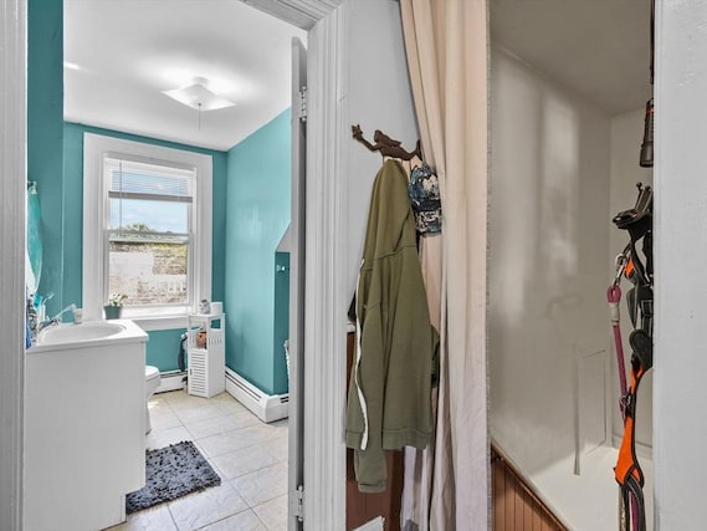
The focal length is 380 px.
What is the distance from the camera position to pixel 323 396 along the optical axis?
1.27 meters

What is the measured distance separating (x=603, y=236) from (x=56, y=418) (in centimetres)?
290

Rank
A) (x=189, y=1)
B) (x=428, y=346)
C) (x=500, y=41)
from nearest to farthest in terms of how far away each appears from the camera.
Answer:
1. (x=428, y=346)
2. (x=500, y=41)
3. (x=189, y=1)

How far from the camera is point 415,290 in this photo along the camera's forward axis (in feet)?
4.03

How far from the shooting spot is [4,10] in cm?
79

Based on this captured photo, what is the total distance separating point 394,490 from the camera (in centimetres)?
142

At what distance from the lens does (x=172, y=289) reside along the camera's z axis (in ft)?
13.8

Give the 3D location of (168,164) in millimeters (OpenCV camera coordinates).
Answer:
(-1965, -1072, 4112)

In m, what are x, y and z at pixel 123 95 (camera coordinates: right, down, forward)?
(-1.78, -1.32, 3.01)

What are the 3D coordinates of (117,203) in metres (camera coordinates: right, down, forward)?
(-2.38, -0.63, 3.92)

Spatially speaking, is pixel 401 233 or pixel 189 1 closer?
pixel 401 233

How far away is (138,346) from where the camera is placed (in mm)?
2046

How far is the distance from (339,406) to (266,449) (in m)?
1.81

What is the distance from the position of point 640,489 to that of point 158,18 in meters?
2.79

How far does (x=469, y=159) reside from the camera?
124 cm

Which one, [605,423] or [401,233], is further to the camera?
[605,423]

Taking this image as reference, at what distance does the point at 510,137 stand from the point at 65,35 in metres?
2.56

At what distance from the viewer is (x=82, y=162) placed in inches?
146

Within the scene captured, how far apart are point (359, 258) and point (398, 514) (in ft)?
3.21

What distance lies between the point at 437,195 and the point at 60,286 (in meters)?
2.37

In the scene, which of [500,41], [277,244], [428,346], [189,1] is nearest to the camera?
[428,346]

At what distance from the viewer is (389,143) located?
1372mm

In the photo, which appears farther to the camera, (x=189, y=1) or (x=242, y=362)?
(x=242, y=362)
